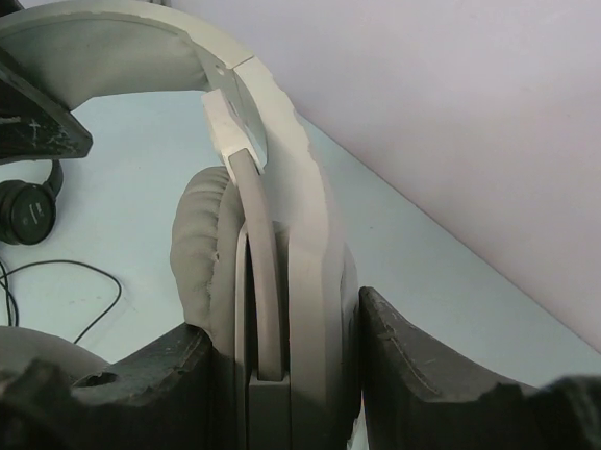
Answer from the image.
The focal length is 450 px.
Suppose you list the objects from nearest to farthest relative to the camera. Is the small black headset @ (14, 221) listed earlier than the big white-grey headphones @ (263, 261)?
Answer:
no
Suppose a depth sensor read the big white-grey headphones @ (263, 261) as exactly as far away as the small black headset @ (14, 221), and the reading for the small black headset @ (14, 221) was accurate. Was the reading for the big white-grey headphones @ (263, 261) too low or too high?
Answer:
too high
